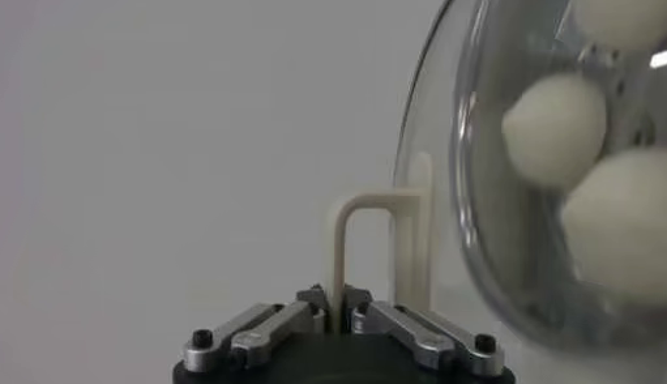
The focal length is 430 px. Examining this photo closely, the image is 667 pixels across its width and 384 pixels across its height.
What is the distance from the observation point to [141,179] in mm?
489

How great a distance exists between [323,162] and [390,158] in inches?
3.24

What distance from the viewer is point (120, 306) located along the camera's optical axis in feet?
1.58

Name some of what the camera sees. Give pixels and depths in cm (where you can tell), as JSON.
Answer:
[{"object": "buns", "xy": [554, 128], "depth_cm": 26.1}, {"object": "handle", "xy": [380, 248]}]

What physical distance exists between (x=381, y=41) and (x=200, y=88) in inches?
8.77

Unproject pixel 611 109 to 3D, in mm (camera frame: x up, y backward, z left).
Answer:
(51, -269, -171)

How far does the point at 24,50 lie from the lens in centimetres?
48.2

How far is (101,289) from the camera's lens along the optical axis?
18.95 inches

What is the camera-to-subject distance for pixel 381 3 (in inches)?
20.15

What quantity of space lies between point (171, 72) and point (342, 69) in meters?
0.20

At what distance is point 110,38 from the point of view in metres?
0.49

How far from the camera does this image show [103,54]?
1.603 ft

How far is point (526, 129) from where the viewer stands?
0.27m

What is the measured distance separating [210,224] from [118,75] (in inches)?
8.10

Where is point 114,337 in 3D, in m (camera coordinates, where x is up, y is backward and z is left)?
(-0.166, -0.479, 0.251)
